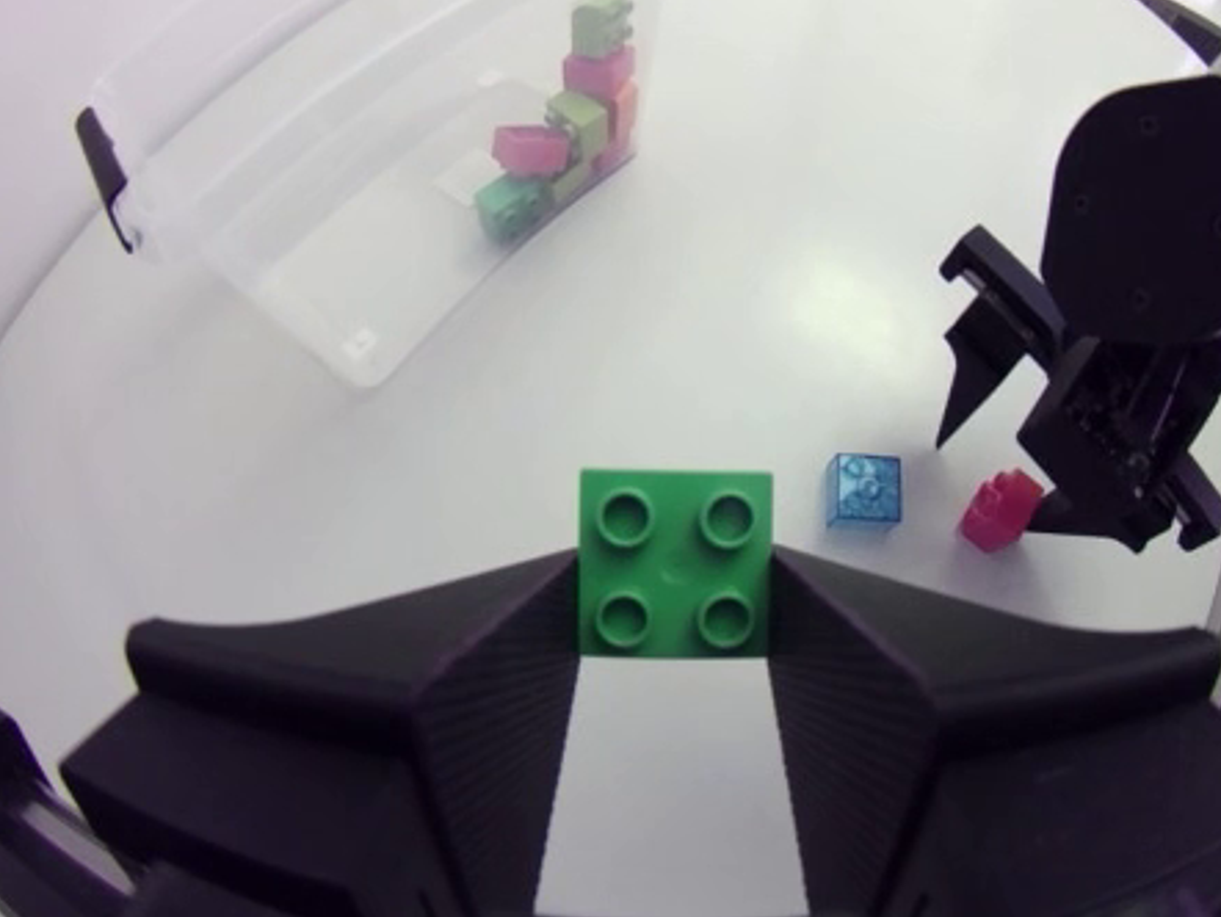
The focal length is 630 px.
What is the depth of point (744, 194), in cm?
36.7
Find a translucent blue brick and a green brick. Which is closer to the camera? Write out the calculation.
Translucent blue brick: pixel (860, 473), depth ≈ 27.5 cm
Green brick: pixel (678, 526), depth ≈ 10.0 cm
Depths: 10.0 < 27.5
Closer: green brick
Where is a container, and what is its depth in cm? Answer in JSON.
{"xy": [302, 133], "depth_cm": 15.7}
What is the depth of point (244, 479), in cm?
28.6
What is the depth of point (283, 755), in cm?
3.6
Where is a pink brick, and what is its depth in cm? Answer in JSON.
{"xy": [529, 147], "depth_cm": 28.4}
